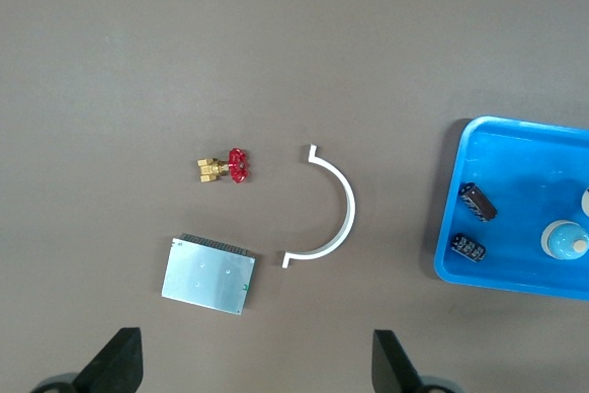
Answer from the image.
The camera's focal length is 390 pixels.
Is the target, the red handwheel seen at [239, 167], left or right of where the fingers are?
left
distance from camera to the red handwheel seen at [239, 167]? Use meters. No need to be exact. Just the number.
0.58
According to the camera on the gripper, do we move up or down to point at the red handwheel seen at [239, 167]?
up
